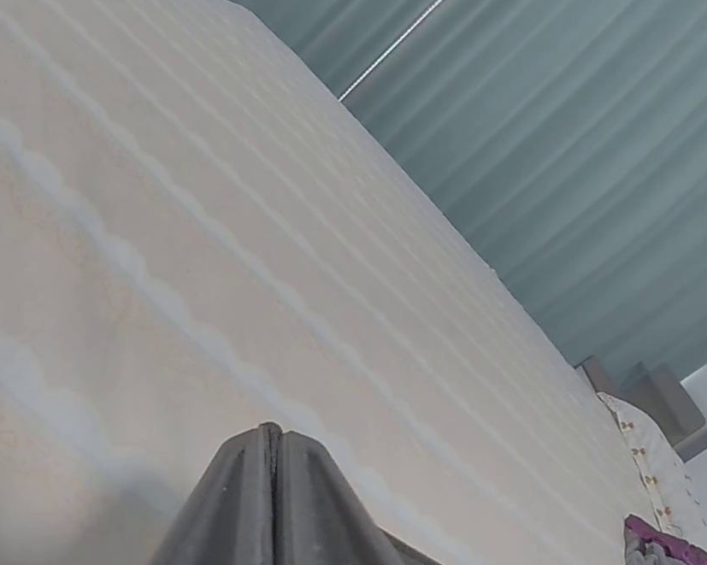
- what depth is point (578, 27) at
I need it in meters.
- about 1.140 m
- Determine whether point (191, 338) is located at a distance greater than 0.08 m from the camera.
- yes
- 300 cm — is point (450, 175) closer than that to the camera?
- yes
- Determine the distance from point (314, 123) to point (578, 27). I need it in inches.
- about 39.7 in
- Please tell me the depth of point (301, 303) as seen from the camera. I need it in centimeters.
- about 29.7 cm
